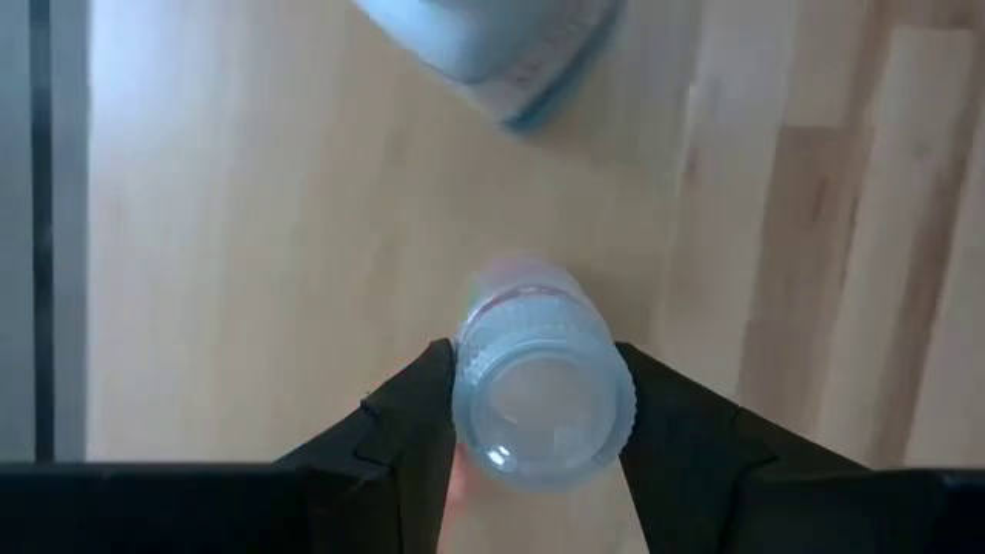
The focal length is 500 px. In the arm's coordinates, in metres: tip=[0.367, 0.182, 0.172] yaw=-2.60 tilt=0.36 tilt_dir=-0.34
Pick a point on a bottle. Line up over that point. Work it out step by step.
Bottle: at (542, 394)
Spot straight below the gripper: (541, 368)
Offset right in the image: about 0.004 m
Offset up in the image: about 0.002 m
Image right, in the arm's axes = (cos(yaw), sin(yaw)) = (cos(-2.60), sin(-2.60)) = (-0.857, -0.516)
Image up, in the arm's axes = (-sin(yaw), cos(yaw)) = (0.516, -0.857)
Move = offset right * image right + offset up * image up = 0.004 * (-0.857, -0.516) + 0.002 * (0.516, -0.857) = (-0.002, -0.004) m
New position = tip + move = (0.367, 0.182) + (-0.002, -0.004) = (0.365, 0.178) m
Length of the move = sqrt((-0.002)^2 + (-0.004)^2) = 0.004 m
Already lined up (within 0.02 m)? 0.004 < 0.02, so yes
